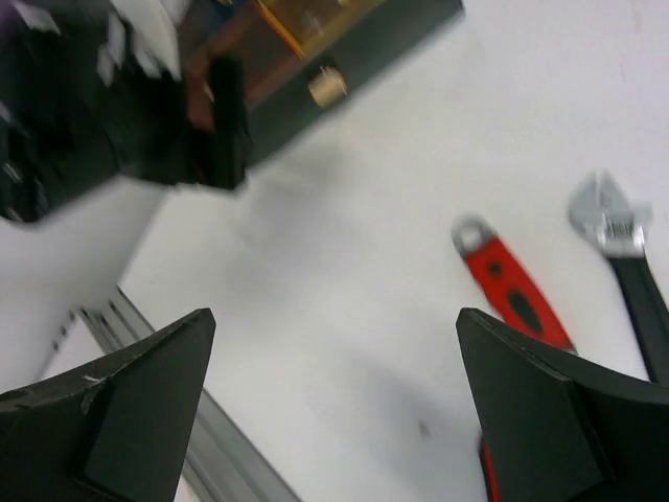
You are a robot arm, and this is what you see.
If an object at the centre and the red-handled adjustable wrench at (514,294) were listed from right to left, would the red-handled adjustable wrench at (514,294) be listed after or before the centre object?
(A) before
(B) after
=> (A)
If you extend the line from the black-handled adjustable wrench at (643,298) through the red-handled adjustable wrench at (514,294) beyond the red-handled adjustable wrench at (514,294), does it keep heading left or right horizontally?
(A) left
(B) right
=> (A)
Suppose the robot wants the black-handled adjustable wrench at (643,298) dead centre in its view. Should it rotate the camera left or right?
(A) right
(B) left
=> (A)
